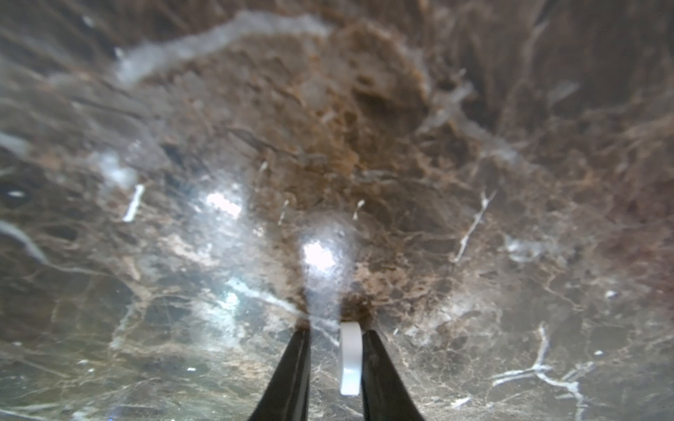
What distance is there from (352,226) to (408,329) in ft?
0.193

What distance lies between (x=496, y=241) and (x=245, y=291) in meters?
0.084

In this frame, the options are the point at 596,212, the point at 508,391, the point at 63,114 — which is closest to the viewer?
the point at 63,114

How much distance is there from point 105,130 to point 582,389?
0.865 feet

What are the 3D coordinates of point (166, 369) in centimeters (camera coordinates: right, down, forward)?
(-7.2, 6.4, 10.1)

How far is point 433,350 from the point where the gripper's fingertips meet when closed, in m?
0.049

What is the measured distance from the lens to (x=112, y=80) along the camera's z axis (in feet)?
0.149

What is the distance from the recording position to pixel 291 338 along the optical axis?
87 millimetres

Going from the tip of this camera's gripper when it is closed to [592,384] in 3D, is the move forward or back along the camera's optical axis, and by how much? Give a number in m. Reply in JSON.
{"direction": "forward", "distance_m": 0.053}

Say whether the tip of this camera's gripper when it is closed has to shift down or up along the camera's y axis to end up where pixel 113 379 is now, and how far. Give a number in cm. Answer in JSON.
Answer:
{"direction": "down", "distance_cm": 1.9}

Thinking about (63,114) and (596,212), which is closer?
(63,114)

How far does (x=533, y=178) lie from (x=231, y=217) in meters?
0.083

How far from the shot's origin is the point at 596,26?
1.83 inches

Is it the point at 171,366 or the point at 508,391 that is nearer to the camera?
the point at 171,366

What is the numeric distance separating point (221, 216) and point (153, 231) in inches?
0.76

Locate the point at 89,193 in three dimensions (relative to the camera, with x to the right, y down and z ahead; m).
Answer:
(-0.059, -0.004, 0.057)

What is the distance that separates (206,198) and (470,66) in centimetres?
6.7

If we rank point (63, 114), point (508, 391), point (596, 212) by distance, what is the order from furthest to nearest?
1. point (508, 391)
2. point (596, 212)
3. point (63, 114)

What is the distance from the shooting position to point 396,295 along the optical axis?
0.283 ft

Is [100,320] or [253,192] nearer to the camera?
[253,192]

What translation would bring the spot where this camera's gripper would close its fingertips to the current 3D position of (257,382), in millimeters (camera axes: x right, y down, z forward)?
(-37, 27, 18)

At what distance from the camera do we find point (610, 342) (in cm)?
11.9

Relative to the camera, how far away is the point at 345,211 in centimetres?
6.5

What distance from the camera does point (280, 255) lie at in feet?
0.236

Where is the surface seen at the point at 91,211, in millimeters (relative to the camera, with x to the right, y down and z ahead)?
(-61, 0, 60)

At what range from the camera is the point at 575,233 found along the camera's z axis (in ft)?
0.250

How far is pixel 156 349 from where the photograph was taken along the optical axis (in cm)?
9.3
